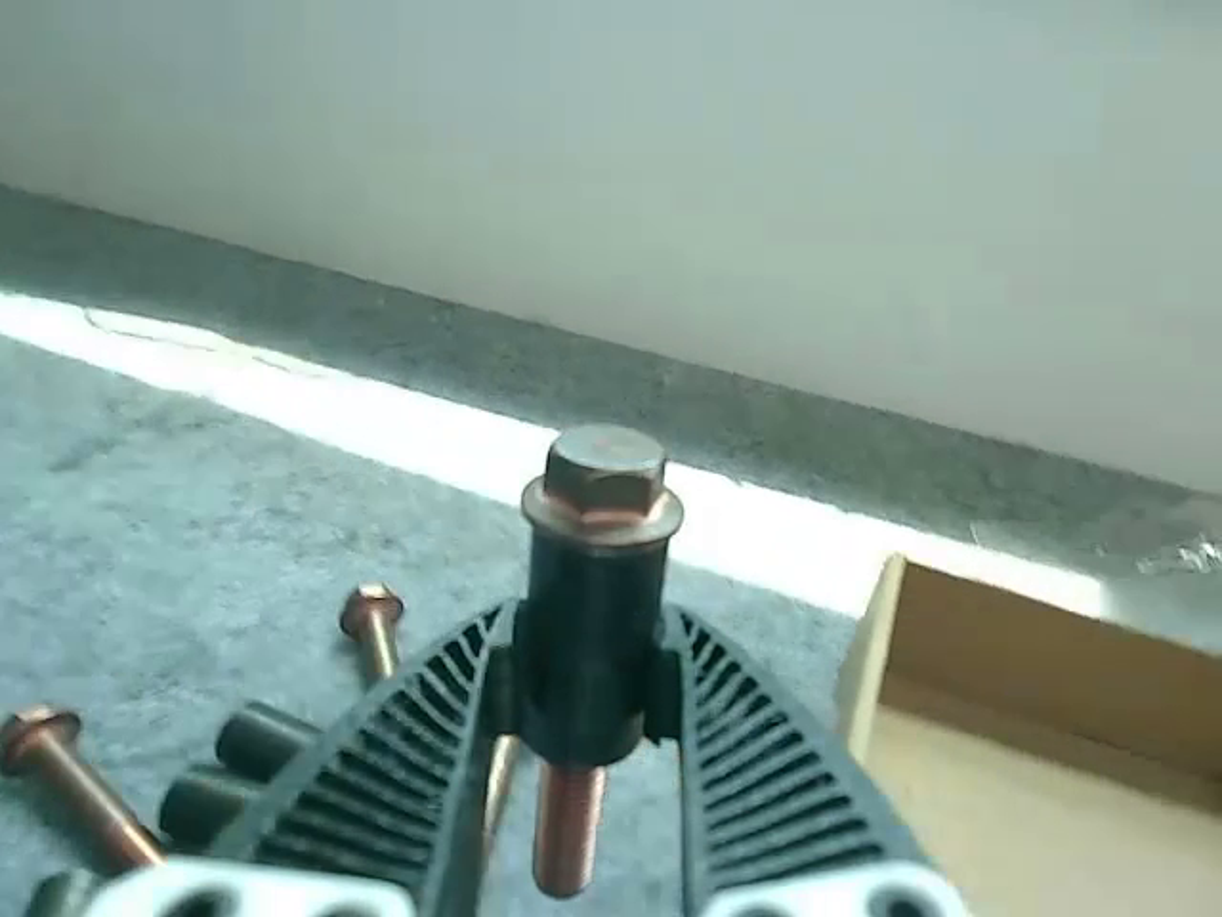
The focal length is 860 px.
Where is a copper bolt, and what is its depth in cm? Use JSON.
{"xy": [371, 612], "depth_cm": 27.6}
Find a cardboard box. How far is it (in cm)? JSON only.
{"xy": [1041, 740], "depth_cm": 28.0}
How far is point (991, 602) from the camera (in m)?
0.269
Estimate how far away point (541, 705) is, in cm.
11.9
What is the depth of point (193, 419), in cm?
37.7
